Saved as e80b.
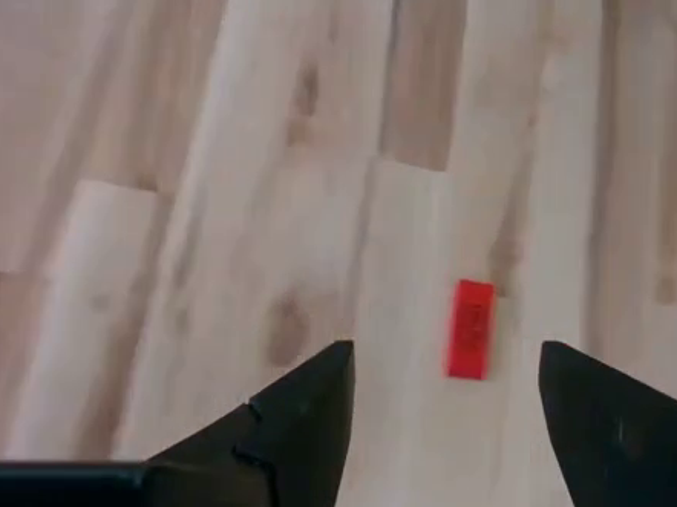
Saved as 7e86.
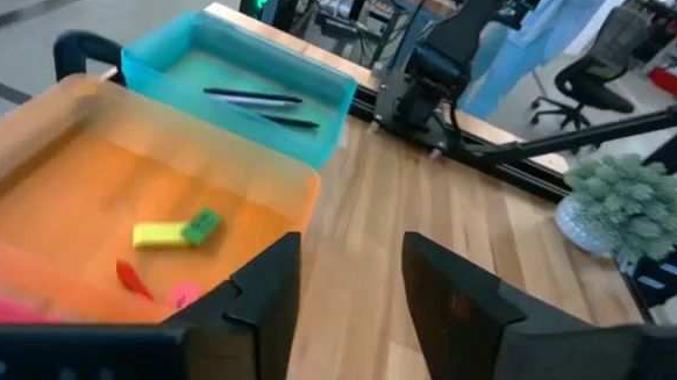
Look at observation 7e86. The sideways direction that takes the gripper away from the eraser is right.
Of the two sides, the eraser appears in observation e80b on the right.
